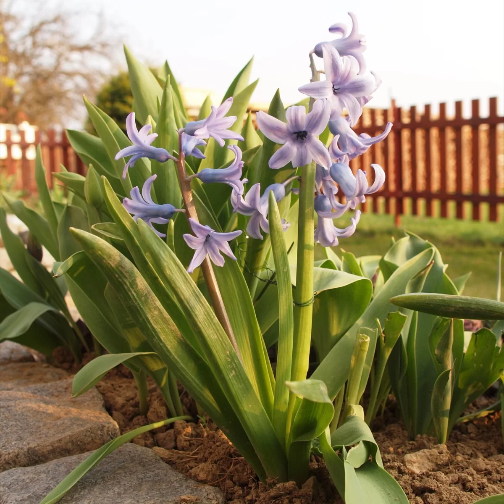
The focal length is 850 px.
The estimated depth of the gray stone @ <426, 459> from the camera is 68.9cm.
The range from the camera to the brown flower stem @ <206, 261> is 61.8cm.
The actual distance between the thin green stem @ <303, 282> and the long strap-shaped leaf @ <219, 353> is close to 8.1cm.
